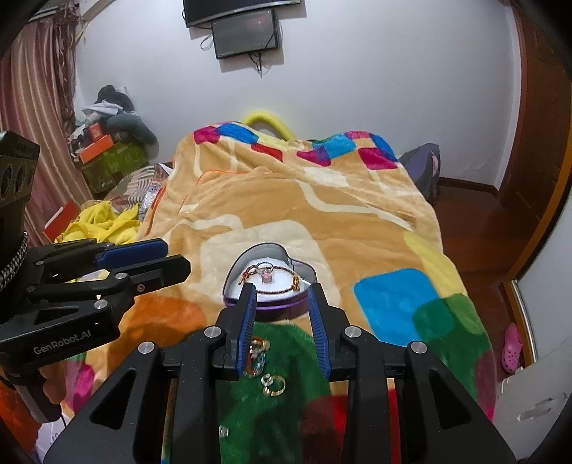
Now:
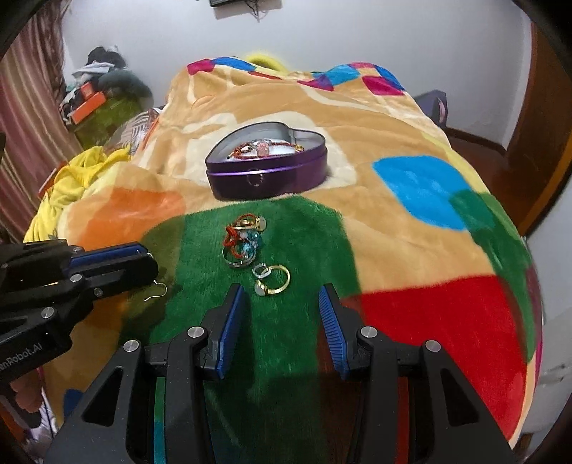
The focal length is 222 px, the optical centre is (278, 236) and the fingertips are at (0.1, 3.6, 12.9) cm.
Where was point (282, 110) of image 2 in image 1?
[283, 219]
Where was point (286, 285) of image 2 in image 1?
[283, 390]
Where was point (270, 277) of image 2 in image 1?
[273, 384]
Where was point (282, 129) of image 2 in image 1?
[282, 252]
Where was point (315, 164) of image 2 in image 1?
[306, 300]
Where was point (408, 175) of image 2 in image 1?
[383, 296]
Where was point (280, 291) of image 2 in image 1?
[279, 394]
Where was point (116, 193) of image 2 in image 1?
[143, 298]
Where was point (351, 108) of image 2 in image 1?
[345, 214]
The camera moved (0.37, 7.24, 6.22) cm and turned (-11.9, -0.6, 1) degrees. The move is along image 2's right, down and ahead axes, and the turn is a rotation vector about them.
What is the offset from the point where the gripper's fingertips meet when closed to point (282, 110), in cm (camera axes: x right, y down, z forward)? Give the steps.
Match in image 1: (283, 219)
Lens distortion: too large to triangulate
Depth by eye ≈ 26.3 cm
Right of the camera ≈ 0.5 cm
Down from the camera ≈ -16.9 cm
Offset = (right, down, depth) − fingertips = (0.5, -16.9, 26.3) − (0.1, 3.6, 12.9) = (0.4, -20.5, 13.4) cm
Is that point where the fingertips would close? no
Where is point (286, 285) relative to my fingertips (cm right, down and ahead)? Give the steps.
Match in image 1: (283, 390)
Lens distortion: too large to triangulate
Depth by eye ≈ 12.0 cm
Right of the camera = (x − centre x) × depth / focal length = (286 − 278) × 12.0 / 222 = 0.4 cm
Down from the camera = (y − centre y) × depth / focal length = (285 − 236) × 12.0 / 222 = 2.6 cm
Offset = (right, down, depth) − fingertips = (0.4, 2.6, 12.0) − (0.1, 3.6, 12.9) = (0.3, -1.0, -0.9) cm
Is that point where the fingertips would close? maybe
